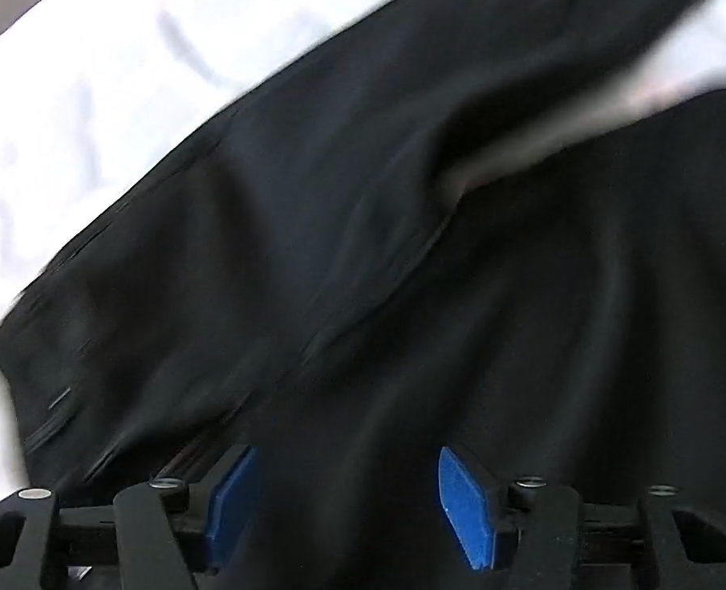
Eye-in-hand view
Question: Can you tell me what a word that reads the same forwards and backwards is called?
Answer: A palindrome

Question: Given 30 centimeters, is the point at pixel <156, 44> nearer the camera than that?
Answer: no

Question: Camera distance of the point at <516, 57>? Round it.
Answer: It's roughly 31 centimeters from the lens.

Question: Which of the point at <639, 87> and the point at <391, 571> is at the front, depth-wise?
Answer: the point at <391, 571>

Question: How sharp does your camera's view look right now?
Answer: The view is rather soft and blurry, with little fine detail visible.

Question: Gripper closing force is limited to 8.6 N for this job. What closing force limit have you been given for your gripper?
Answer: My gripper's closing force is limited to 8.6 N.

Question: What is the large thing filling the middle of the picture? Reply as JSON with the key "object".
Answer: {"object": "dark fabric, possibly a garment"}

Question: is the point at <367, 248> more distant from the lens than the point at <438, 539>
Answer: yes

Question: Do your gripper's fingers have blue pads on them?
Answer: Yes, both do.

